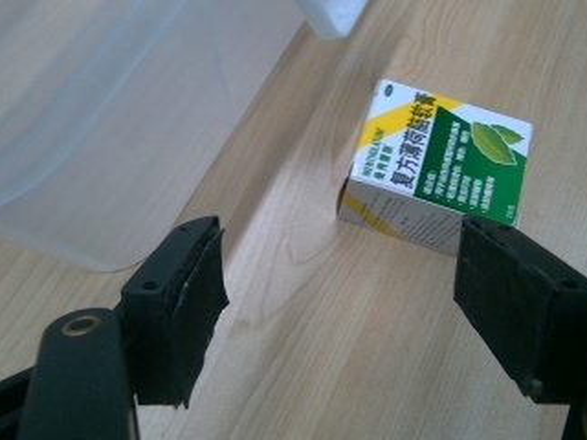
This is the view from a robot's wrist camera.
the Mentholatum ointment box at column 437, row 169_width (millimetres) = 60
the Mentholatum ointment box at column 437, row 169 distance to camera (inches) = 5.7
